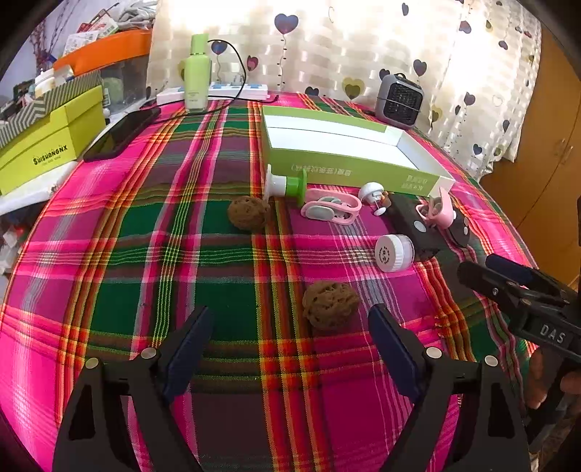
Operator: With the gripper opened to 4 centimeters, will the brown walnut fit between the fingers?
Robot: Yes
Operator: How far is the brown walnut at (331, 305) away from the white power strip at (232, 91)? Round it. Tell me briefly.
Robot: It's about 47 centimeters.
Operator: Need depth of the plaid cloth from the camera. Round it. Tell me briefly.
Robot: Roughly 13 centimeters.
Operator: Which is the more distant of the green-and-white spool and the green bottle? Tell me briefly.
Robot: The farther one is the green bottle.
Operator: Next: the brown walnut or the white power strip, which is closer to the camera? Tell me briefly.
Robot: That's the brown walnut.
